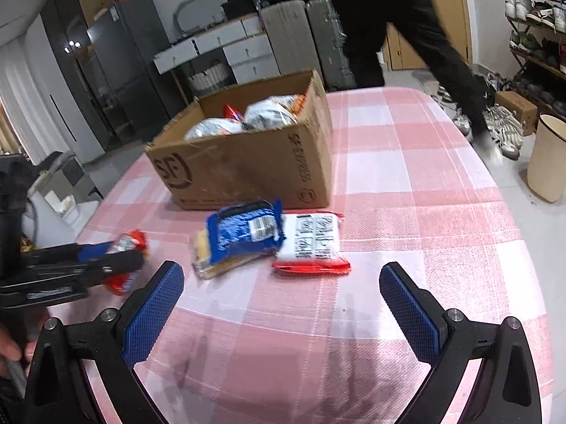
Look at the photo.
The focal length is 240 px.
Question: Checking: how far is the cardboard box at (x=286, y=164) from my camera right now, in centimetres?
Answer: 21.8

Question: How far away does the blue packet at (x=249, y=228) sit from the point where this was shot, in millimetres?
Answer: 204

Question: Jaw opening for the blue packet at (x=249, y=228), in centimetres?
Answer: 4.7

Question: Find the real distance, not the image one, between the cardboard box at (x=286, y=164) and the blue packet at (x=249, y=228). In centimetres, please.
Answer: 6.6

